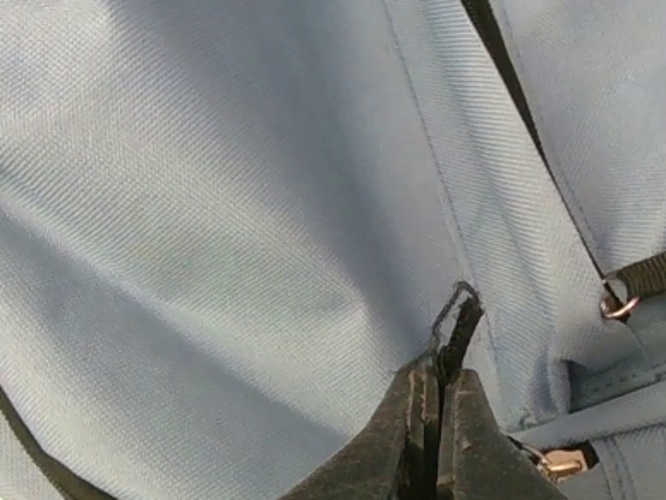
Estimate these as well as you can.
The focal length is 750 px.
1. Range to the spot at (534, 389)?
Roughly 0.186 m.
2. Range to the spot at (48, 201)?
Roughly 0.205 m.
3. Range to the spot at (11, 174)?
Roughly 0.204 m.
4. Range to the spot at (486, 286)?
Roughly 0.202 m.
